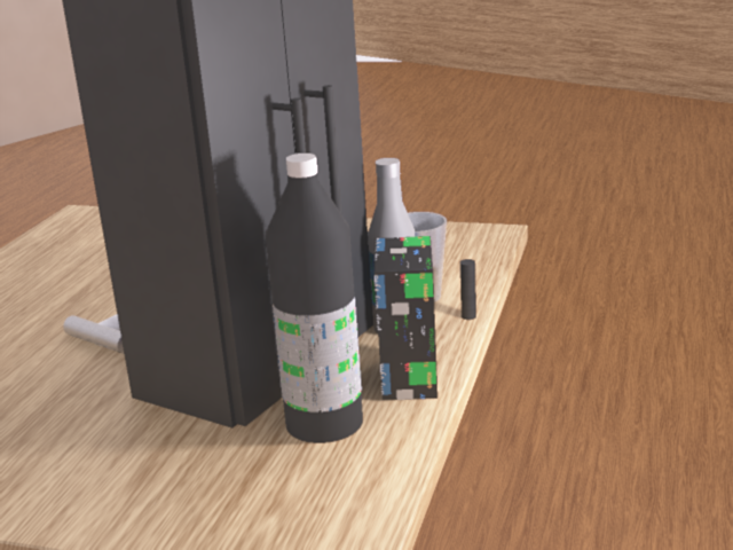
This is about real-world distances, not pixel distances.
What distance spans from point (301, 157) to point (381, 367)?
0.28 metres

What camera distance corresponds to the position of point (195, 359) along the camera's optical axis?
1.14 metres

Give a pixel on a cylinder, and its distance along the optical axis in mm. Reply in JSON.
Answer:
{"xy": [467, 289], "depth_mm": 1349}

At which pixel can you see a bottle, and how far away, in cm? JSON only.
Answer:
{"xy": [314, 309], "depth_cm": 104.8}

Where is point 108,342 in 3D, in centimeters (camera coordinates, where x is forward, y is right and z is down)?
(133.5, -33.8, 8.8)

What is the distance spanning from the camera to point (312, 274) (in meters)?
1.03

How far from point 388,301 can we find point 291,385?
14.4cm

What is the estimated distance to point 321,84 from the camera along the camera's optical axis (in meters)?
1.17

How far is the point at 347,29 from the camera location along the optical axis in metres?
1.19

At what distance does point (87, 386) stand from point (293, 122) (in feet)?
1.45

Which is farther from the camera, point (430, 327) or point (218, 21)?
point (430, 327)

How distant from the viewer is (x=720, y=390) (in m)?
2.33

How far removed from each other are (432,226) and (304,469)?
47.9 cm

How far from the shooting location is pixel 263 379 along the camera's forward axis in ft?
3.82

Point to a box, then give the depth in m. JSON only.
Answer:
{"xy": [406, 317], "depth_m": 1.143}

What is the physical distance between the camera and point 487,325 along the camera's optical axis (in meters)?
1.35

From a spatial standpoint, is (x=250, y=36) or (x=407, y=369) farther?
(x=407, y=369)

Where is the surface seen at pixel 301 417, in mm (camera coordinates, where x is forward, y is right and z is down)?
(1105, -70, 155)

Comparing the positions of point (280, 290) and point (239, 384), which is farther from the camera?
point (239, 384)

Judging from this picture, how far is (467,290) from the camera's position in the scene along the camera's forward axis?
134.9 centimetres
